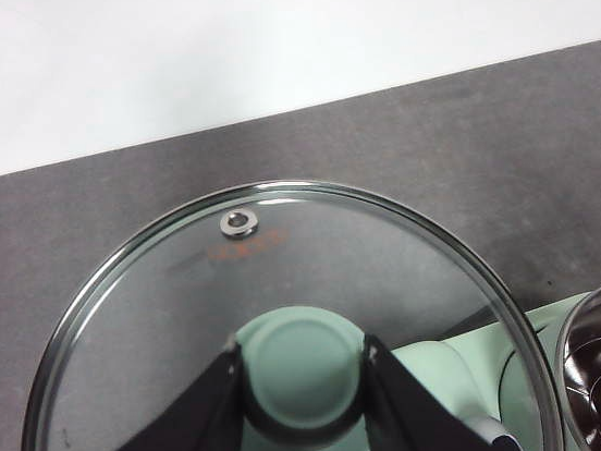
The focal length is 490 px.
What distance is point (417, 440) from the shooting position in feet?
0.25

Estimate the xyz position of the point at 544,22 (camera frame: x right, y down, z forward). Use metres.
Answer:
(0.296, -0.246, 0.607)

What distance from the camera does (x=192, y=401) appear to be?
0.09 m

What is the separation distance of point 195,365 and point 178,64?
0.36 metres

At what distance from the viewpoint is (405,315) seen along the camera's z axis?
1.348 ft

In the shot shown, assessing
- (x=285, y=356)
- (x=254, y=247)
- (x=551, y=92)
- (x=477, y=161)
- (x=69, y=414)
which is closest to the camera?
(x=285, y=356)

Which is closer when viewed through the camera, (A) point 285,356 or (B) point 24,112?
(A) point 285,356

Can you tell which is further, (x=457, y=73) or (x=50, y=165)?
(x=457, y=73)

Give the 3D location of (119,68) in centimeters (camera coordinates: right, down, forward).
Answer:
(-16.6, -14.4, 46.0)

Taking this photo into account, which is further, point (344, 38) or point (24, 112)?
point (344, 38)

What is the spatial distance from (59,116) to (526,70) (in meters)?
0.55

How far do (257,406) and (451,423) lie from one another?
4.3 centimetres

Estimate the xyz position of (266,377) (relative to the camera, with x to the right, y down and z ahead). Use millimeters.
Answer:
(-8, 34, 108)

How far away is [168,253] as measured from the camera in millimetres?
172

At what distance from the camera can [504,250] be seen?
1.649 ft

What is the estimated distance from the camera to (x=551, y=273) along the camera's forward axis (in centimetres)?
49.2

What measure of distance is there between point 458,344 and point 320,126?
0.970 feet

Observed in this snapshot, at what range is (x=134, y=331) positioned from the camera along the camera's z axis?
6.83 inches

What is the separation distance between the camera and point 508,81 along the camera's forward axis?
0.62m

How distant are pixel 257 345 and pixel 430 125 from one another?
51.7 cm

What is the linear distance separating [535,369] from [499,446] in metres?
0.17

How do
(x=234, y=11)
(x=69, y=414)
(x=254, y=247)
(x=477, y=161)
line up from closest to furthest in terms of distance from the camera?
(x=69, y=414) → (x=254, y=247) → (x=234, y=11) → (x=477, y=161)

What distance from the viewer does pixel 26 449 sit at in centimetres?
14.1
